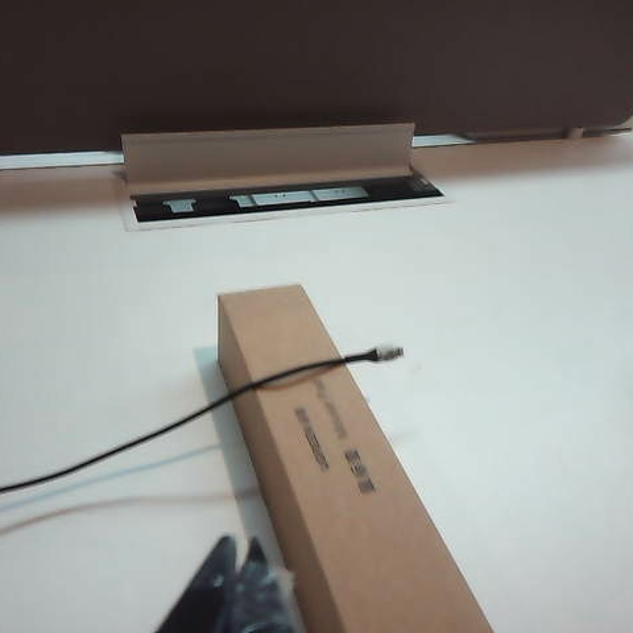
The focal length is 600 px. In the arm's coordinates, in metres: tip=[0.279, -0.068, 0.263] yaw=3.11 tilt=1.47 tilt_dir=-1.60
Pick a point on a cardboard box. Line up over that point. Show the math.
Cardboard box: pixel (335, 462)
Going straight down, the gripper lands: below the picture
Error right in the picture ≈ 0.037 m
Error up in the picture ≈ 0.170 m
Picture right, in the arm's axes = (cos(yaw), sin(yaw)) = (cos(3.11), sin(3.11)) = (-1.000, 0.032)
Picture up, in the arm's axes = (-sin(yaw), cos(yaw)) = (-0.032, -1.000)
Move = error right × picture right + error up × picture up = 0.037 × (-1.000, 0.032) + 0.170 × (-0.032, -1.000) = (-0.042, -0.169) m
New position = tip + move = (0.279, -0.068) + (-0.042, -0.169) = (0.237, -0.237) m
Distance to move = √((-0.042)² + (-0.169)²) = 0.174 m
Already lined up (within 0.02 m)? 0.174 ≥ 0.02, so no
